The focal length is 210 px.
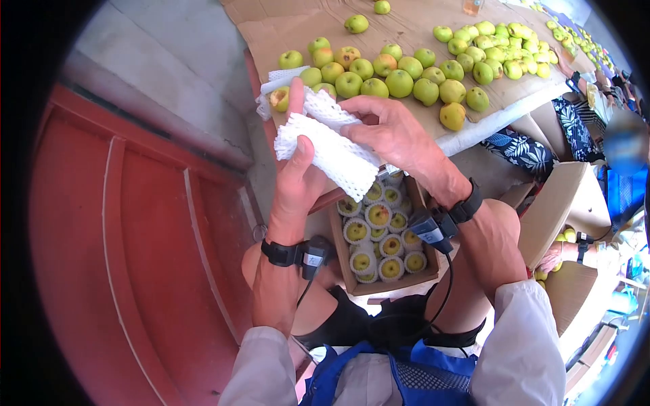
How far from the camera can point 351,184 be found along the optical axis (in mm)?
231

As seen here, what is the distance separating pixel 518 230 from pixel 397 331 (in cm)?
32.9

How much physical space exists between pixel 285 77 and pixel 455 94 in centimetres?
43.1

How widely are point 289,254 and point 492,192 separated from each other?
2.741ft

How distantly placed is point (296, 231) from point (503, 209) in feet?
1.125

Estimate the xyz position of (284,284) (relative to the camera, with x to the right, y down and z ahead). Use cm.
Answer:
(-9.9, 12.1, 31.4)

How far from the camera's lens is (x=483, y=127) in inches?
15.20

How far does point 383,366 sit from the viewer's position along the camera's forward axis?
0.255 meters

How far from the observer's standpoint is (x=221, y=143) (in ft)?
2.232

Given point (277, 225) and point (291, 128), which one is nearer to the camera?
point (291, 128)

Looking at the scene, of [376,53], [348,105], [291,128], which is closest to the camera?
[291,128]

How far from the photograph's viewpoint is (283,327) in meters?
0.323

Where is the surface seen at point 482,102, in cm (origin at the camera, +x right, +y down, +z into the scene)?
(31.0, -24.1, 34.6)

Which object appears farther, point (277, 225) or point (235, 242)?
point (235, 242)

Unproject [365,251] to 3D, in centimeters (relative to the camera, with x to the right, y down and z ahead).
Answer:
(6.4, 12.7, 62.6)

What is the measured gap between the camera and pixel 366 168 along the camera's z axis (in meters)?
0.224

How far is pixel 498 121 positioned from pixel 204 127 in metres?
0.942

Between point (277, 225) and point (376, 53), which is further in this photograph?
point (376, 53)

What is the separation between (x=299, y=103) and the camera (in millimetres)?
219

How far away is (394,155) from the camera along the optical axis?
216mm

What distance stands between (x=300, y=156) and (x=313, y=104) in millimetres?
71

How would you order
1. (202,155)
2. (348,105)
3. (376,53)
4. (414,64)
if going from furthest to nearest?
(202,155) → (376,53) → (414,64) → (348,105)

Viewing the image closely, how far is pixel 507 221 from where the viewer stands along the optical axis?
26.3cm
